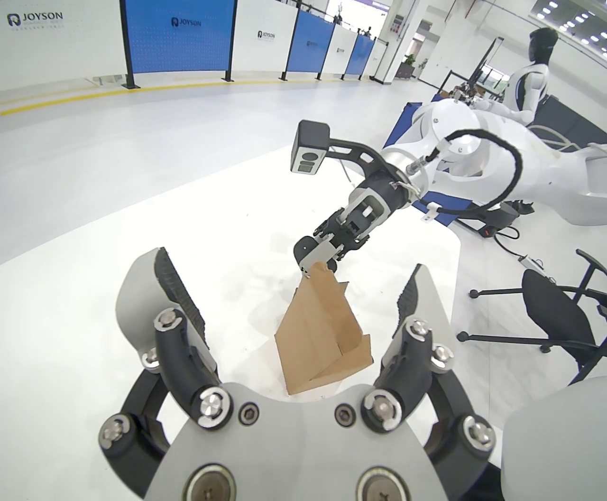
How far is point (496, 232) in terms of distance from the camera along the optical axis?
221.6 centimetres

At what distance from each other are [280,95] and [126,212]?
3.659 meters

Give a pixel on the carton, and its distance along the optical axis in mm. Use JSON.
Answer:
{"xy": [317, 337], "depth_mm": 202}

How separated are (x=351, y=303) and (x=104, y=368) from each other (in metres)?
0.347

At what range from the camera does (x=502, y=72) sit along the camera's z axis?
14.197 ft

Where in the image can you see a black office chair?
(559, 303)

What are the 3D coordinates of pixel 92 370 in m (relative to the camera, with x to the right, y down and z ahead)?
(-0.221, 0.123, 0.232)

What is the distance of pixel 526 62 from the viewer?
158.71 inches

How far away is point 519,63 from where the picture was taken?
13.467ft

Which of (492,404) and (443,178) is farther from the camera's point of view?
(492,404)

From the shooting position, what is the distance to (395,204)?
10.56 inches

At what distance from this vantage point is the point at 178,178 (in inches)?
60.76

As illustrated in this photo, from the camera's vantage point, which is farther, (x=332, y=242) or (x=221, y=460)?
(x=332, y=242)

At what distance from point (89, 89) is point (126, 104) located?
1.468 feet

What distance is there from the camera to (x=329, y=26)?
378.4 cm

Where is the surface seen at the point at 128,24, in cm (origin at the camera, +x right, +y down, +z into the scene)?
(-157.3, -218.3, 190.1)

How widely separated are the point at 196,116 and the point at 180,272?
2.403m

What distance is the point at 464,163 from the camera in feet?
0.931

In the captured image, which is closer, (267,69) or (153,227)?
(153,227)
